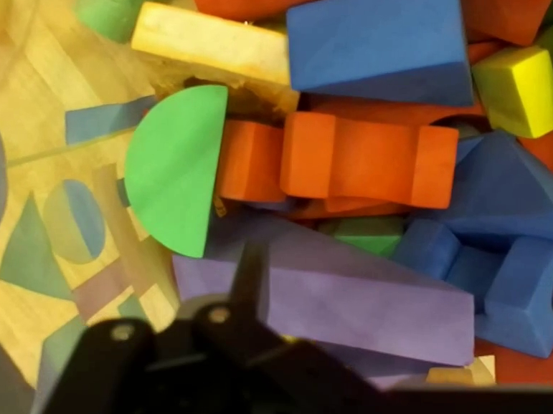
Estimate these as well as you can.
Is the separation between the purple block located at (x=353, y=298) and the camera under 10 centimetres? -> no
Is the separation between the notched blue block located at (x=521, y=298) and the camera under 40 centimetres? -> yes
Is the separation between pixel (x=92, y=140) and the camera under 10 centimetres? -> no
